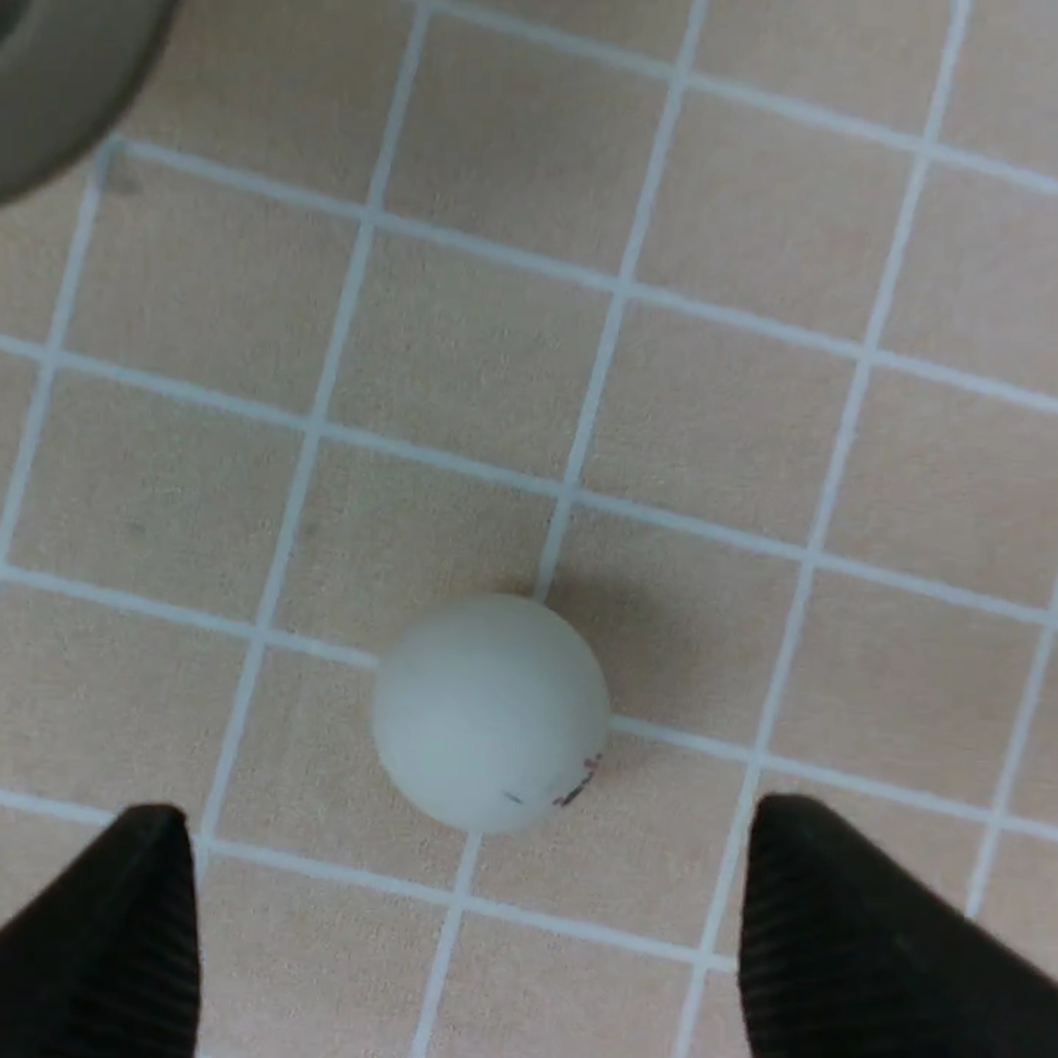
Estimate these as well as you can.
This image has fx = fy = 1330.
To fit around the ball @ (488, 688), the fingers should spread 1.5 inches.
